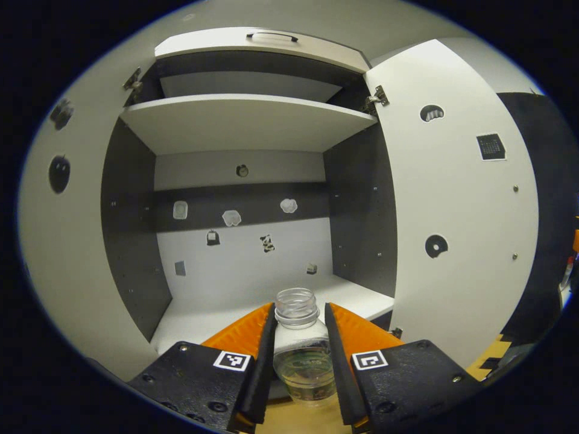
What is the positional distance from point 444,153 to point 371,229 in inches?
9.35

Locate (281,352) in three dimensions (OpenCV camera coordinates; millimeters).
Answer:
(-6, 98, 93)

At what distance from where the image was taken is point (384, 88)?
27.3cm

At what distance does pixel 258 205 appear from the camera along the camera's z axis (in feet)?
1.57

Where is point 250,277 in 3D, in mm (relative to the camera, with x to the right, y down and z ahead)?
(-101, 175, 462)

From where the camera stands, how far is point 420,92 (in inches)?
7.96

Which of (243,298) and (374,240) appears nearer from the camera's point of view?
(374,240)

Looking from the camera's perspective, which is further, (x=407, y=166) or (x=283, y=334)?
(x=407, y=166)

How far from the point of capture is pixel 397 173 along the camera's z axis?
0.30 meters

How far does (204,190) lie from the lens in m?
0.44

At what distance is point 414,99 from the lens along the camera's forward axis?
8.68 inches

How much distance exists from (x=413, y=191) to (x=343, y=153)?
0.792 ft

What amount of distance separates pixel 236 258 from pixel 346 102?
53.6 cm

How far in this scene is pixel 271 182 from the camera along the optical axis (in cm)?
49.3

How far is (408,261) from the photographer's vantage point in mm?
286

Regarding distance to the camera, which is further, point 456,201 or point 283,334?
point 456,201

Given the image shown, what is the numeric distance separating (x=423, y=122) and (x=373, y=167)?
158 mm

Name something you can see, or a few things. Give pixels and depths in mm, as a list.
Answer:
- bottle (303,349): 94 mm
